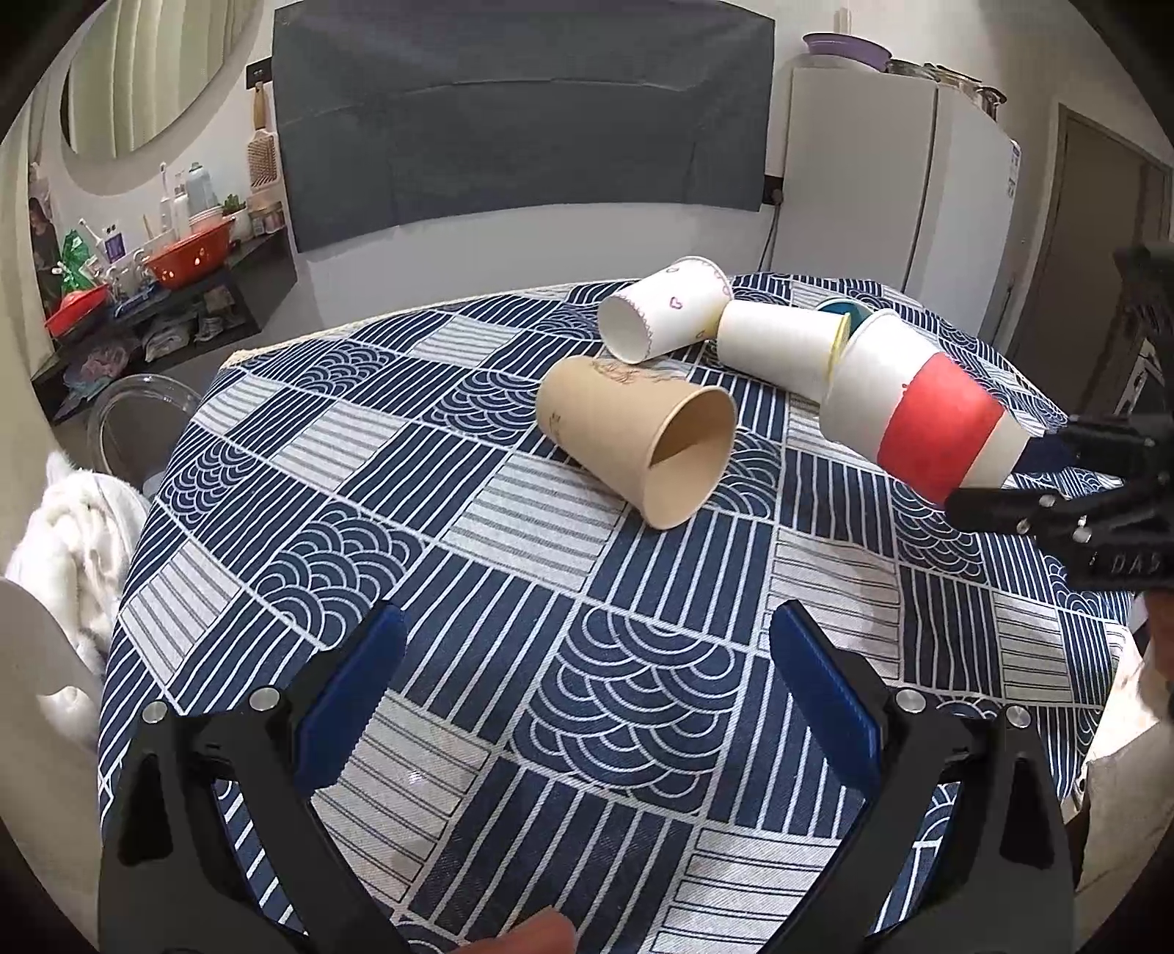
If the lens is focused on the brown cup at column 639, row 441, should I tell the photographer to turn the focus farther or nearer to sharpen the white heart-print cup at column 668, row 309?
farther
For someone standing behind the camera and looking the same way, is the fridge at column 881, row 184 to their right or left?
right
